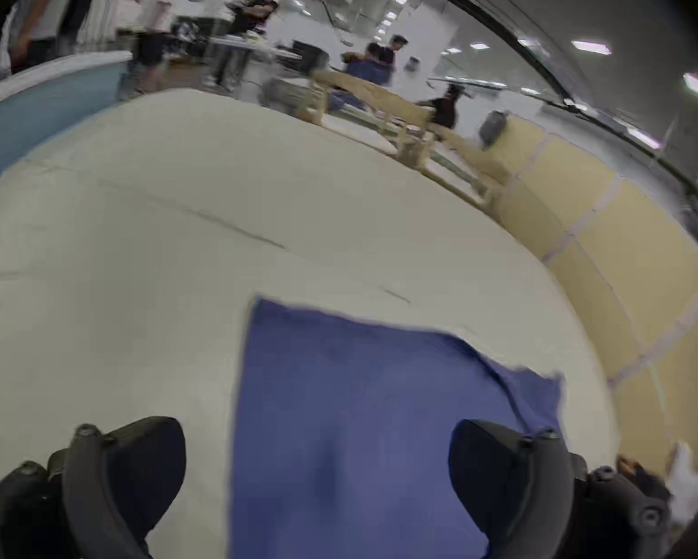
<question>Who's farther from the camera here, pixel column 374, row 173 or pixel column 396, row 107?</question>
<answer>pixel column 396, row 107</answer>
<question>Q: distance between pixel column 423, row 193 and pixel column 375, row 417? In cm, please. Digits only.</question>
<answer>69.9</answer>
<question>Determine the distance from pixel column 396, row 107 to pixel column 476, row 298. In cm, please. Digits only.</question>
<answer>86.2</answer>
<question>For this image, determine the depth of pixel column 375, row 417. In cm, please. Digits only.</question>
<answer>22.1</answer>
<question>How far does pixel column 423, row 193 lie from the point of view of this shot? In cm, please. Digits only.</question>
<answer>75.6</answer>
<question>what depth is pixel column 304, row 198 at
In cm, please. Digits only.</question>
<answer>41.8</answer>
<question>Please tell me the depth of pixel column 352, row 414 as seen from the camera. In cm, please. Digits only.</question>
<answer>21.4</answer>
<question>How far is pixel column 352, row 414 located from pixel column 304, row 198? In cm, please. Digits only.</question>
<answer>34.2</answer>
